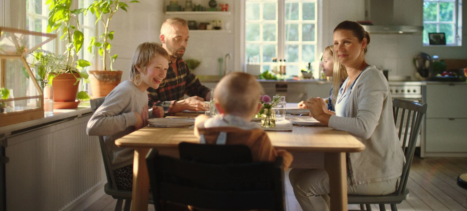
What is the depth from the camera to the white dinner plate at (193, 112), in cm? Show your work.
Edges: (181, 111), (205, 112)
Actual size across the view ≈ 15.0 cm
Size in pixels = √((205 - 181)² + (112 - 111)²) = 24 px
Focal length ≈ 430 px
Depth = focal length × actual size / size in pixels = 430 × 15.0 / 24 = 268.8 cm
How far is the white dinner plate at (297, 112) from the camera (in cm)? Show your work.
Edges: (286, 111), (309, 111)
Actual size across the view ≈ 14.9 cm
Size in pixels = 309 - 286 = 23 px
Depth = focal length × actual size / size in pixels = 430 × 14.9 / 23 = 278.6 cm
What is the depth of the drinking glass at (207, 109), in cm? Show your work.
Edges: (207, 101), (207, 116)
Actual size across the view ≈ 8.1 cm
Size in pixels = 116 - 101 = 15 px
Depth = focal length × actual size / size in pixels = 430 × 8.1 / 15 = 232.2 cm
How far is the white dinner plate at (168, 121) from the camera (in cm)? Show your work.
Edges: (147, 121), (194, 121)
Actual size across the view ≈ 22.7 cm
Size in pixels = 194 - 147 = 47 px
Depth = focal length × actual size / size in pixels = 430 × 22.7 / 47 = 207.7 cm
